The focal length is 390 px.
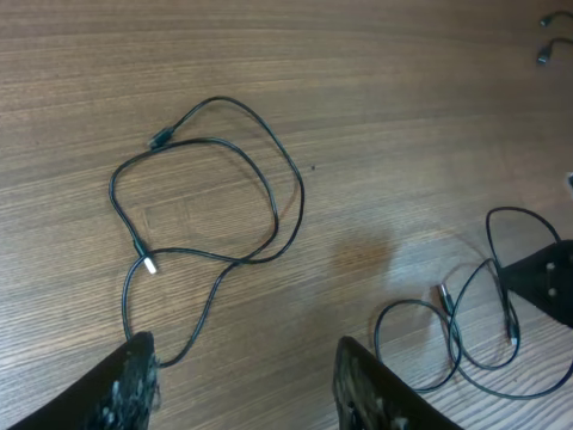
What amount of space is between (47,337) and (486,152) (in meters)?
0.55

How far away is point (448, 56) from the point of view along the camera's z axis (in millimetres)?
573

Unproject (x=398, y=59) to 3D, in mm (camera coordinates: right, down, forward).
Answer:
(146, -207, 527)

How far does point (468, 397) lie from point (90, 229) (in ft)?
1.31

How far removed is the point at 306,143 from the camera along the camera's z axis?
1.386 feet

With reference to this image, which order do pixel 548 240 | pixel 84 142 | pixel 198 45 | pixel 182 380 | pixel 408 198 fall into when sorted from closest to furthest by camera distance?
1. pixel 182 380
2. pixel 84 142
3. pixel 198 45
4. pixel 408 198
5. pixel 548 240

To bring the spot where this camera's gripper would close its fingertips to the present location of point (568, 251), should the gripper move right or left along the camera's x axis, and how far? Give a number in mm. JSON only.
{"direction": "right", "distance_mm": 222}

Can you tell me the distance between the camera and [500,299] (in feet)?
1.54

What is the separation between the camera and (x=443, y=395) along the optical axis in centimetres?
39.7

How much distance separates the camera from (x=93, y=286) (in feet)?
0.96

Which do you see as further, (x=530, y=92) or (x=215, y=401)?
(x=530, y=92)

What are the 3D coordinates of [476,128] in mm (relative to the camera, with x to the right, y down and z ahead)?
(256, -117, 548)

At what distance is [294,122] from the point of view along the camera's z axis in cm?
42.4

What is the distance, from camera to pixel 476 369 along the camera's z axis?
423 mm

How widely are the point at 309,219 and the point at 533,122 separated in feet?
1.39

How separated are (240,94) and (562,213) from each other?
0.47 m

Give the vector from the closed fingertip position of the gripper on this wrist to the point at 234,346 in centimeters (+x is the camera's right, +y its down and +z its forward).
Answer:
(-3.5, 7.8, 23.1)

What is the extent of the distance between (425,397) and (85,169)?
0.38m

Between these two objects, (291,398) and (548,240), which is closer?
(291,398)

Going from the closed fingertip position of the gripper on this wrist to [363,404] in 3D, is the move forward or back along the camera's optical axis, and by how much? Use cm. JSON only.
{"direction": "back", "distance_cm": 2.0}

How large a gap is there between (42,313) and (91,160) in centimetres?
13.2

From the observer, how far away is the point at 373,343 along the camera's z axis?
382mm

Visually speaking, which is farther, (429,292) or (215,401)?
(429,292)

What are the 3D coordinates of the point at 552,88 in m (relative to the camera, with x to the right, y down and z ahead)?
(0.422, -0.201, 0.656)

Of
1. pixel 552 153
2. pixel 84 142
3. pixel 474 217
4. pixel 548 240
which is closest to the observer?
pixel 84 142

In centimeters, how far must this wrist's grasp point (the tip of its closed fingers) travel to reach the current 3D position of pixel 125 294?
23.9

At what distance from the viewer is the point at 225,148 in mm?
380
